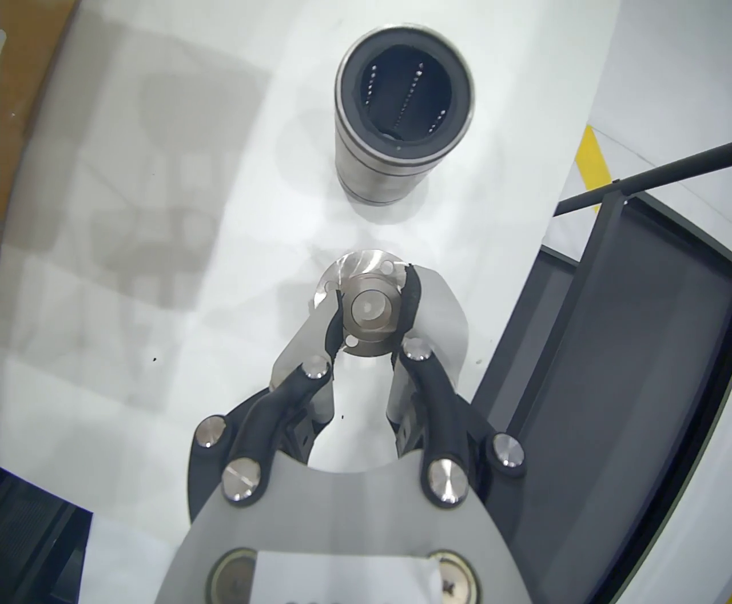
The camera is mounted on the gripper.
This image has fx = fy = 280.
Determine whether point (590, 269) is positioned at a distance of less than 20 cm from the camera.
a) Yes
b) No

b

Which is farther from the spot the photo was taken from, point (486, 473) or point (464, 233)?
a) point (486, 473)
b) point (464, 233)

b

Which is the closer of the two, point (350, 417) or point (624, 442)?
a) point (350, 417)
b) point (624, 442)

a

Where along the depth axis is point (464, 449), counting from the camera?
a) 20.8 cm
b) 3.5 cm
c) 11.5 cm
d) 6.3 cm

d

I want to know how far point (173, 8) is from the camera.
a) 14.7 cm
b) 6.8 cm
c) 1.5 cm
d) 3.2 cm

a

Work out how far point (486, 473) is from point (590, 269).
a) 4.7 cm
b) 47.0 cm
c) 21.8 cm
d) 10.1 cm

b

